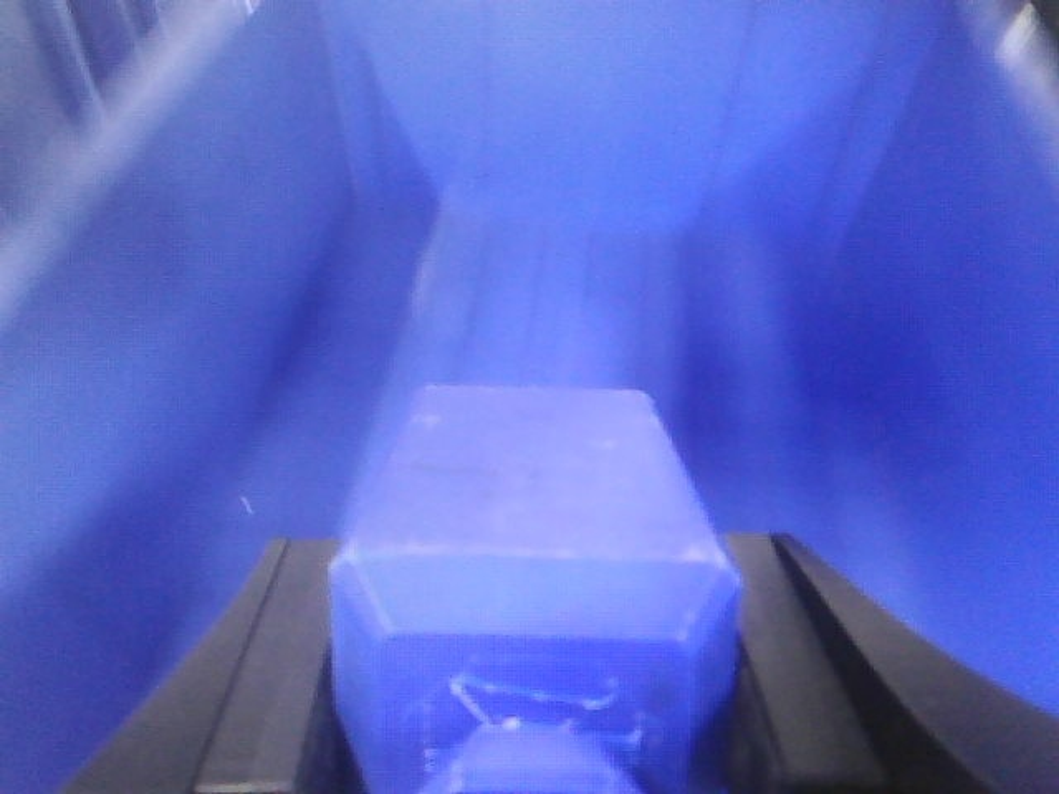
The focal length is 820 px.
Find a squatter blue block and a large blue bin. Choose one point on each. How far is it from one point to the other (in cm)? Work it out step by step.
Squatter blue block: at (535, 583), depth ≈ 7.8 cm
Large blue bin: at (770, 215), depth ≈ 49.9 cm
Difference in the image plane ≈ 18.5 cm
Depth difference = 49.9 - 7.8 = 42.1 cm
Distance = √(difference in the image plane² + depth difference²) = √(18.5² + 42.1²) = 46.0 cm
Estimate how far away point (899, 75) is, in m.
0.427
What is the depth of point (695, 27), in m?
0.426
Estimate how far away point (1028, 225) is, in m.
0.310
